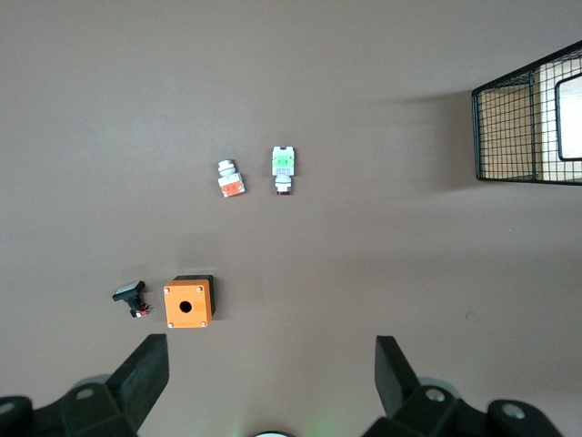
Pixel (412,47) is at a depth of 60.0 centimeters.
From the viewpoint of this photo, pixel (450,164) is 62.8 centimeters away.
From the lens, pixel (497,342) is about 67.7 centimeters away.
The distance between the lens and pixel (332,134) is 62.5 centimeters.
